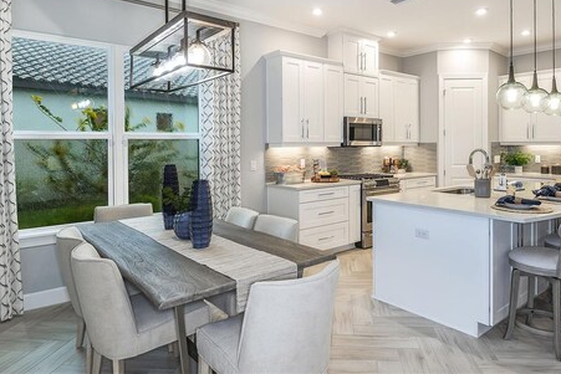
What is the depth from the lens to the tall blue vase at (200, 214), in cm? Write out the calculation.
Opposite edges: (200, 178), (200, 249)
Real span parallel to the image plane ~ 40.2 cm
Apparent span = 249 - 178 = 71 px
Focal length ~ 400 px
Depth = focal length * real span / apparent span = 400 * 40.2 / 71 = 226.5 cm
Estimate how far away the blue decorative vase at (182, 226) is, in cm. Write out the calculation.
Opposite edges: (182, 212), (182, 239)
Real span parallel to the image plane ~ 17.0 cm
Apparent span = 239 - 212 = 27 px
Depth = focal length * real span / apparent span = 400 * 17.0 / 27 = 251.9 cm
